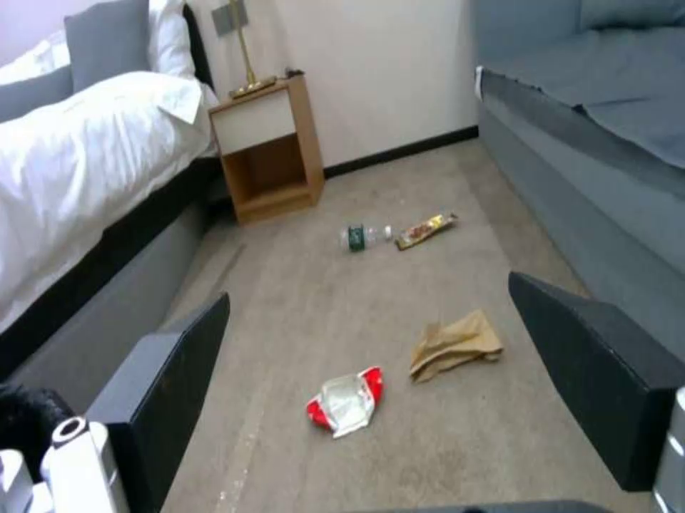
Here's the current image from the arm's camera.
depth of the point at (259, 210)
1.734 m
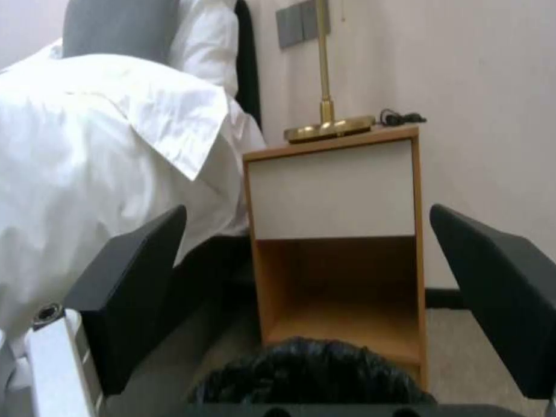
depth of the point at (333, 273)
1.003 m
